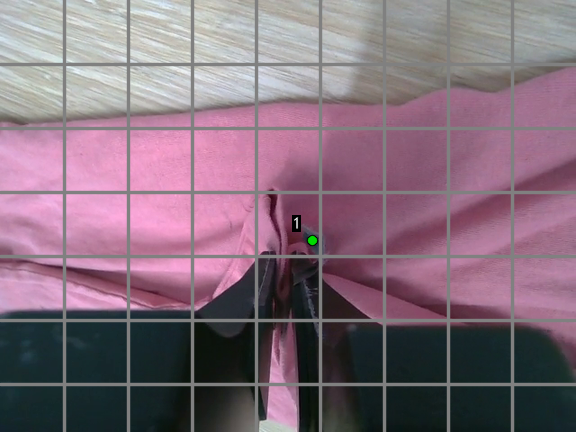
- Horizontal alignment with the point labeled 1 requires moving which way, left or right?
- Right for the point labeled 1.
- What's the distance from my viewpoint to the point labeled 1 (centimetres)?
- That's 15.9 centimeters.
